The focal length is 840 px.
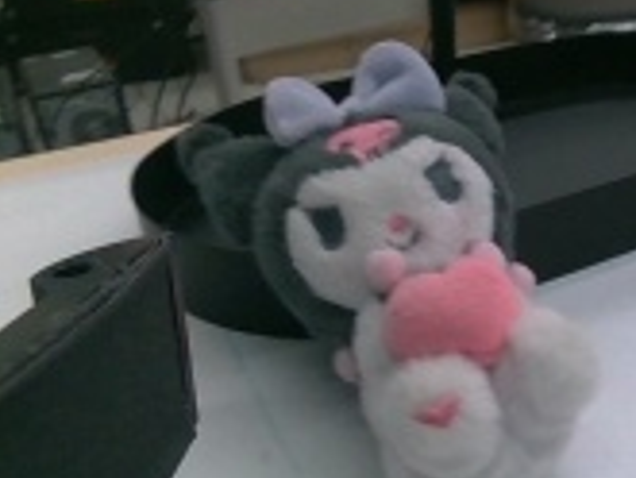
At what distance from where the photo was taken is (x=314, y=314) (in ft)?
0.68

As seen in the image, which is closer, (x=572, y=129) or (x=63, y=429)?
(x=63, y=429)

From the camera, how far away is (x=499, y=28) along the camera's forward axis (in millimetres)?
2720

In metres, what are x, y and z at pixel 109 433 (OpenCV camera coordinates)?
(-0.018, 0.017, 0.080)

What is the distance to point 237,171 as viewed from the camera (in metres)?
0.23

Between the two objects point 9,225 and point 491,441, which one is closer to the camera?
point 491,441

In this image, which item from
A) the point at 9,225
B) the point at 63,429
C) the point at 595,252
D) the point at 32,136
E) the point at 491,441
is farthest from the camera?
the point at 32,136

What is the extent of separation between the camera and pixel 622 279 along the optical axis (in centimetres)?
26.5

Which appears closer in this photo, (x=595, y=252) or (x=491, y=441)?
(x=491, y=441)

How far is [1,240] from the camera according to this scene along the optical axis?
35.7 centimetres

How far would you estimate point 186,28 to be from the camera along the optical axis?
9.011ft

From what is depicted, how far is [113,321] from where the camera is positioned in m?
0.08

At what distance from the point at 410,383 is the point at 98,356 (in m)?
0.10

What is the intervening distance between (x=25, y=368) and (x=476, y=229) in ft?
0.45

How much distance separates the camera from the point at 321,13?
1961 mm

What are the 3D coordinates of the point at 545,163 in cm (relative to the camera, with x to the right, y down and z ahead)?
(9.9, -3.3, 35.4)

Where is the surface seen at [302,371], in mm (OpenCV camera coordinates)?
(-3, 39, 251)

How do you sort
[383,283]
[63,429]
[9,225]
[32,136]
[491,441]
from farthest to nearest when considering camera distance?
[32,136], [9,225], [383,283], [491,441], [63,429]

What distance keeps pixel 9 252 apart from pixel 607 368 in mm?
232

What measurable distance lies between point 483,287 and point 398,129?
5.3 cm

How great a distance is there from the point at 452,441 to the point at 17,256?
9.09 inches

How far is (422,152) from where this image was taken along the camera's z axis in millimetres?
198

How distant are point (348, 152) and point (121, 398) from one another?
0.427 ft
